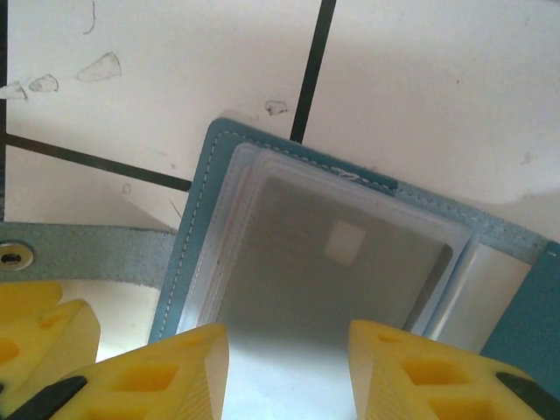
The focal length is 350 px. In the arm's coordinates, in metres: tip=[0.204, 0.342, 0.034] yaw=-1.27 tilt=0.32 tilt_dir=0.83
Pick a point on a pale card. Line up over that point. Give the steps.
Pale card: at (350, 280)
Spot straight below the gripper: (294, 315)
Gap right in the image ≈ 0.016 m
Gap up in the image ≈ 0.013 m
Image right, in the arm's axes = (cos(yaw), sin(yaw)) = (cos(-1.27), sin(-1.27)) = (0.296, -0.955)
Image up, in the arm's axes = (-sin(yaw), cos(yaw)) = (0.955, 0.296)
Move = gap right · image right + gap up · image up = 0.016 · (0.296, -0.955) + 0.013 · (0.955, 0.296) = (0.017, -0.011) m
New position = tip + move = (0.204, 0.342) + (0.017, -0.011) = (0.221, 0.331) m
Length of the move = √(0.017² + (-0.011)²) = 0.02025 m
Lined up to begin with (within 0.02 m)? 0.02025 ≥ 0.02, so no
